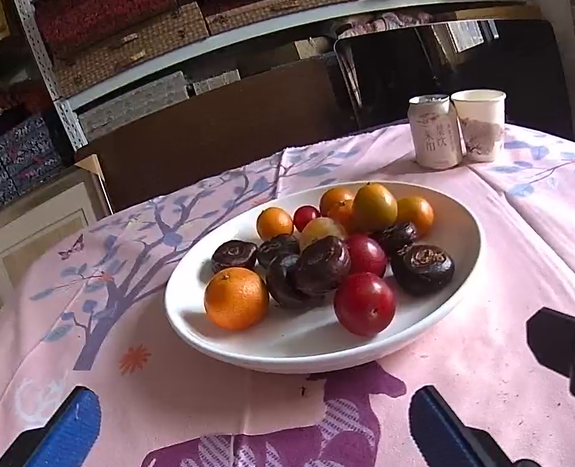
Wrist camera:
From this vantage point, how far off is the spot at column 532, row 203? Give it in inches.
12.8 in
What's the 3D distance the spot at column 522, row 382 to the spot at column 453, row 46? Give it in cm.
128.6 cm
